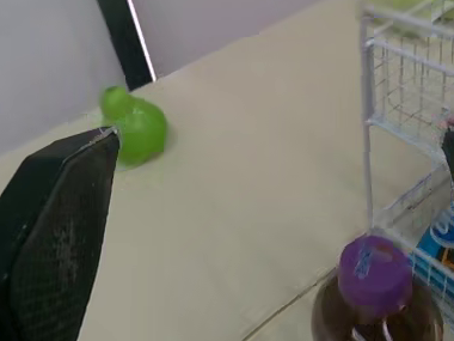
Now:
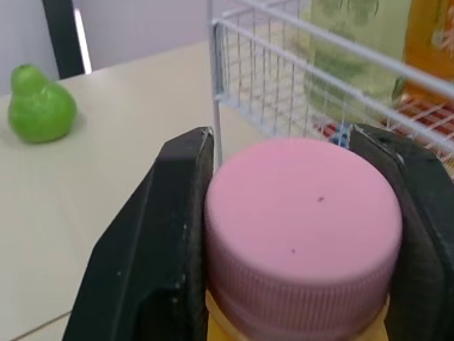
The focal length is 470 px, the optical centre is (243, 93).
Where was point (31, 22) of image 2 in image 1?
[94, 31]
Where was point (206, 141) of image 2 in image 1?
on the gripper
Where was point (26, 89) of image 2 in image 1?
[118, 111]
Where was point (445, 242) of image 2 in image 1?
on the gripper
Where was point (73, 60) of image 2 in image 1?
[140, 63]
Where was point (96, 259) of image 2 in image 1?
on the gripper
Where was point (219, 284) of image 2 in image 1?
on the gripper
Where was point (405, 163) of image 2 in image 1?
on the gripper
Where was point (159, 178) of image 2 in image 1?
on the gripper
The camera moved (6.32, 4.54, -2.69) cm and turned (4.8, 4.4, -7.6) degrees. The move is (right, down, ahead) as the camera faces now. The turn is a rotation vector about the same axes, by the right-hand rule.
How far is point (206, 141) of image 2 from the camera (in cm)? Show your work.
In image 1: it moves with the camera, so can't triangulate
Depth ≈ 8.7 cm
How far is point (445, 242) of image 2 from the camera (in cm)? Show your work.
In image 1: it moves with the camera, so can't triangulate
Depth ≈ 6.1 cm
